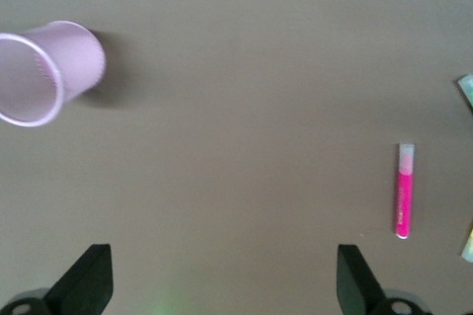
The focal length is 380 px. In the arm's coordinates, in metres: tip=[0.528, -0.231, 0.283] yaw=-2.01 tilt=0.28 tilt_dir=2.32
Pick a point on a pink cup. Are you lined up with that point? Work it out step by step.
Pink cup: pixel (34, 70)
Spot straight below the gripper: (265, 92)
Offset right in the image ≈ -0.261 m
Offset up in the image ≈ 0.031 m
Image right, in the arm's axes = (cos(yaw), sin(yaw)) = (cos(-2.01), sin(-2.01)) = (-0.425, -0.905)
Image up, in the arm's axes = (-sin(yaw), cos(yaw)) = (0.905, -0.425)
Move = offset right × image right + offset up × image up = -0.261 × (-0.425, -0.905) + 0.031 × (0.905, -0.425) = (0.139, 0.223) m
Goal = tip + move = (0.528, -0.231) + (0.139, 0.223) = (0.667, -0.008) m
Length of the move = √(0.139² + 0.223²) = 0.263 m
Lined up (within 0.02 m)? 0.263 ≥ 0.02, so no
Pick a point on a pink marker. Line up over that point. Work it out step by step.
Pink marker: pixel (405, 191)
Spot straight below the gripper: (265, 92)
Offset right in the image ≈ 0.169 m
Offset up in the image ≈ -0.124 m
Image right, in the arm's axes = (cos(yaw), sin(yaw)) = (cos(-2.01), sin(-2.01)) = (-0.425, -0.905)
Image up, in the arm's axes = (-sin(yaw), cos(yaw)) = (0.905, -0.425)
Move = offset right × image right + offset up × image up = 0.169 × (-0.425, -0.905) + (-0.124) × (0.905, -0.425) = (-0.184, -0.100) m
Goal = tip + move = (0.528, -0.231) + (-0.184, -0.100) = (0.344, -0.331) m
Length of the move = √((-0.184)² + (-0.100)²) = 0.209 m
Lined up to begin with (within 0.02 m)? 0.209 ≥ 0.02, so no
